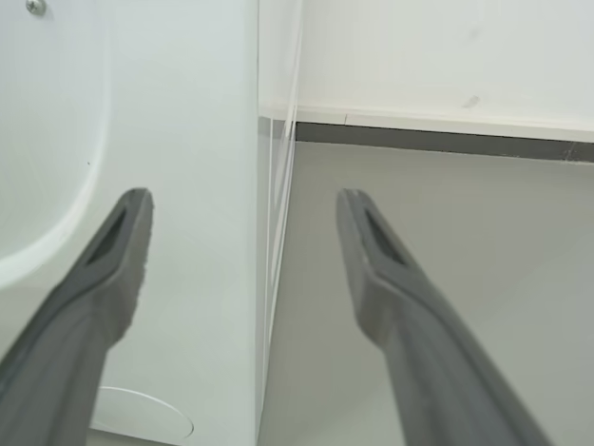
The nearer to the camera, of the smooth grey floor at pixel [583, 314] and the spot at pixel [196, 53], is the spot at pixel [196, 53].
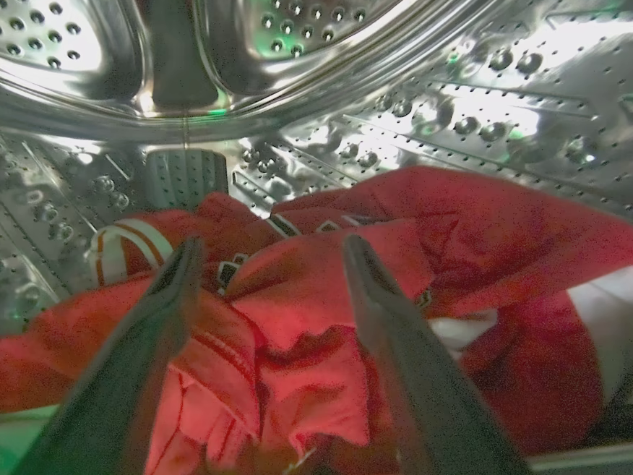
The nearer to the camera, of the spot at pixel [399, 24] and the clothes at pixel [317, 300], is the clothes at pixel [317, 300].
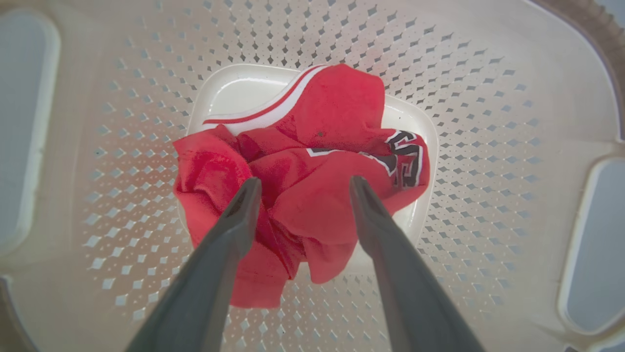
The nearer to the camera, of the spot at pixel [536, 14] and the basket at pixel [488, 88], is the spot at pixel [536, 14].
